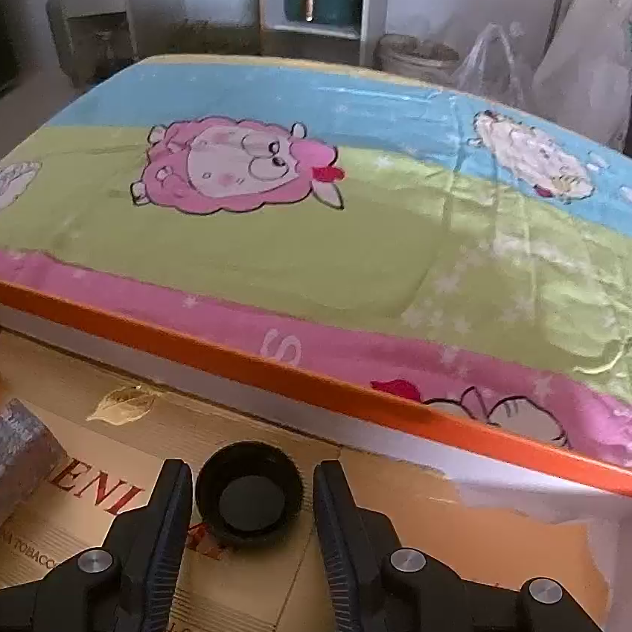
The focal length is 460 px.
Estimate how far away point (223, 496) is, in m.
0.127
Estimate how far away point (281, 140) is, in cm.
25.2
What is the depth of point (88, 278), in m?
0.193
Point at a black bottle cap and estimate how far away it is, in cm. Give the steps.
Pixel: (249, 487)
Endpoints: (249, 441), (249, 545)
Span in the image = 545 - 441 = 104 px
True span ≈ 2.9 cm
Distance = focal length × true span / span in the image = 460 × 2.9 / 104 = 12.8 cm
